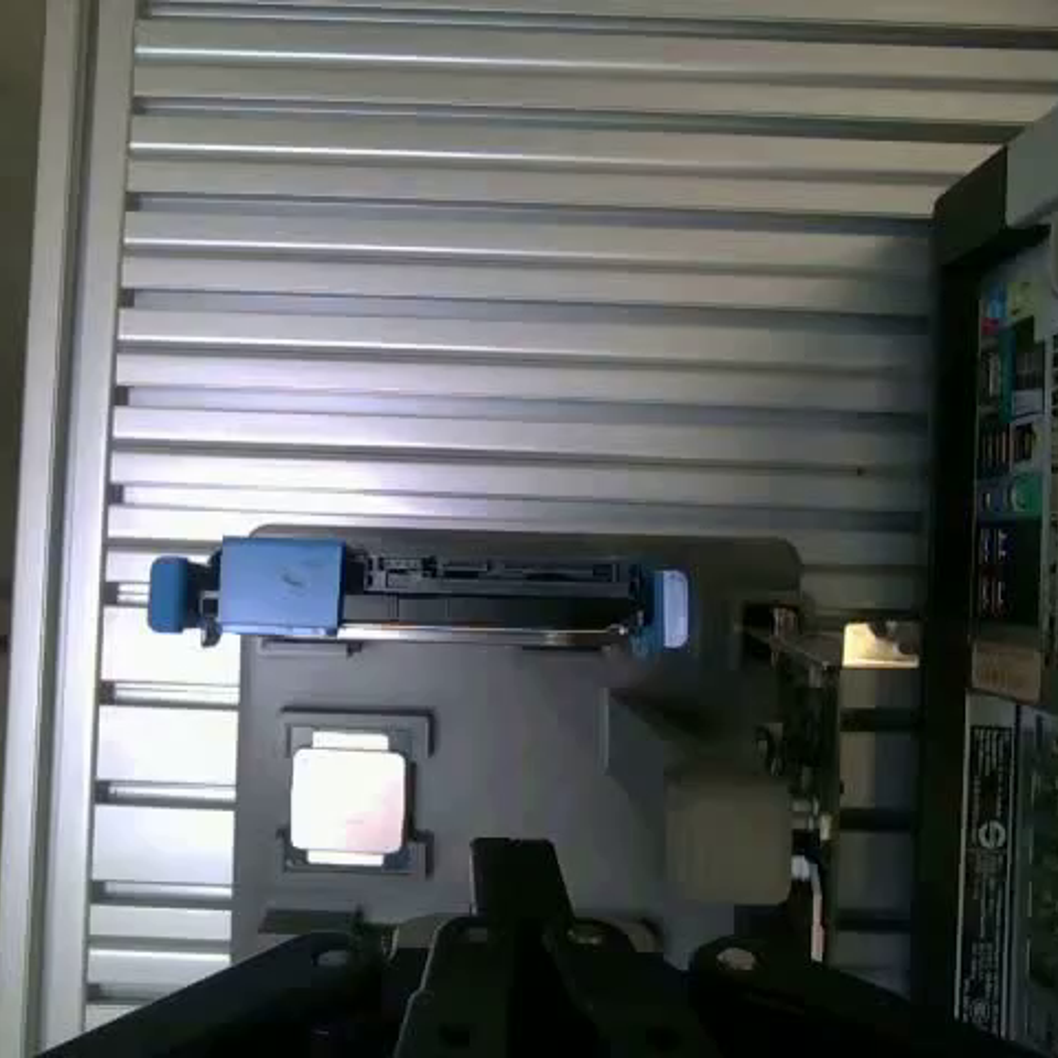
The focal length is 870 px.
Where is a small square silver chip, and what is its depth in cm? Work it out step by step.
Pixel: (347, 799)
Endpoints: (292, 807), (406, 807)
Apparent span = 406 - 292 = 114 px
True span ~ 4.2 cm
Depth = focal length * true span / apparent span = 870 * 4.2 / 114 = 32.1 cm
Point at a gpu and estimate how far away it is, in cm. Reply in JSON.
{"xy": [801, 739], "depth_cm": 27.6}
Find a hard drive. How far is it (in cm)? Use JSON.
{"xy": [430, 596], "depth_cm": 18.8}
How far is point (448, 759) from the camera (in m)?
0.334
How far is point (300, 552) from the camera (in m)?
0.183
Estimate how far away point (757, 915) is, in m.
0.315
